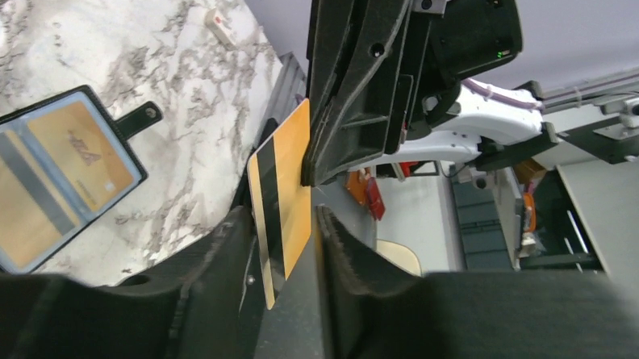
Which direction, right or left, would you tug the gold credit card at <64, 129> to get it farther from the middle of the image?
left
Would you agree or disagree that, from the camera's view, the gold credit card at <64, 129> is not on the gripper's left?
disagree
